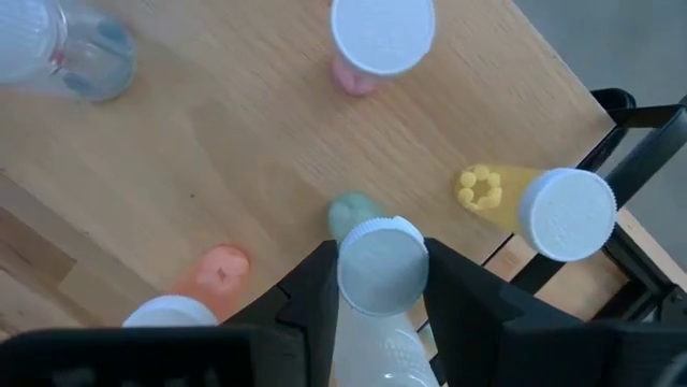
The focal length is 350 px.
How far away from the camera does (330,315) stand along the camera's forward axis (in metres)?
0.085

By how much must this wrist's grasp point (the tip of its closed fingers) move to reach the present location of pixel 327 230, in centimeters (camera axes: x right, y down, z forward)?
(-2.1, -0.2, 4.7)

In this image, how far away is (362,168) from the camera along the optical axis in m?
0.153

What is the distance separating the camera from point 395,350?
4.41 inches

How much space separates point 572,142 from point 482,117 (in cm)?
4.5

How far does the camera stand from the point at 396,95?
0.490ft

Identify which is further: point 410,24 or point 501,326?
point 410,24

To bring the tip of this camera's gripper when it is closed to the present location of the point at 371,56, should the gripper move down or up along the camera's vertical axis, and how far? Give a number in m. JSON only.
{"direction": "up", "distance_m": 0.052}

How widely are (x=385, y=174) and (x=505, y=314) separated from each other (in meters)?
0.098

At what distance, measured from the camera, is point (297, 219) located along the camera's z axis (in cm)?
15.4

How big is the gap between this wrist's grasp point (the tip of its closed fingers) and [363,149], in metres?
0.057

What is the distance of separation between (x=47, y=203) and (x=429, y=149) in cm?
16.2

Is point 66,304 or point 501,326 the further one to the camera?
point 66,304

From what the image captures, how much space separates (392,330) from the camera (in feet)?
0.385

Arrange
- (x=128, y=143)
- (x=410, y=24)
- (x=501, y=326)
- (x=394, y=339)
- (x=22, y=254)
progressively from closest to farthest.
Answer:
(x=501, y=326) < (x=410, y=24) < (x=394, y=339) < (x=128, y=143) < (x=22, y=254)

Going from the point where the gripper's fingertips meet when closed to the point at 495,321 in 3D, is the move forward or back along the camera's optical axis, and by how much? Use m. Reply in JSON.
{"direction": "back", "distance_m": 0.049}

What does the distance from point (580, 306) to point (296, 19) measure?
36.8 centimetres

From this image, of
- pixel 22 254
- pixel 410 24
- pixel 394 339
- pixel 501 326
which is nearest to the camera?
pixel 501 326

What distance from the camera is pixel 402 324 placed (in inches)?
4.81

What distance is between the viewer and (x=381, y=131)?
0.495 feet

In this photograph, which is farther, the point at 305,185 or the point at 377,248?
the point at 305,185

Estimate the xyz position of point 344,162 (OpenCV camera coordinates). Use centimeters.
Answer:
(-0.3, -1.4, 15.2)

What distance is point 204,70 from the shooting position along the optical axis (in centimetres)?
14.1

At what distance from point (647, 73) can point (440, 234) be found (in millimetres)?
1476

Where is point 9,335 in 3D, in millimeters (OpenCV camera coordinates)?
(-291, 120, 294)

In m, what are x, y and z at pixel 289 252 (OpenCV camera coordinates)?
(-0.027, 0.026, 0.155)

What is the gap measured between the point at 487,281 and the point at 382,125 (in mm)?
91
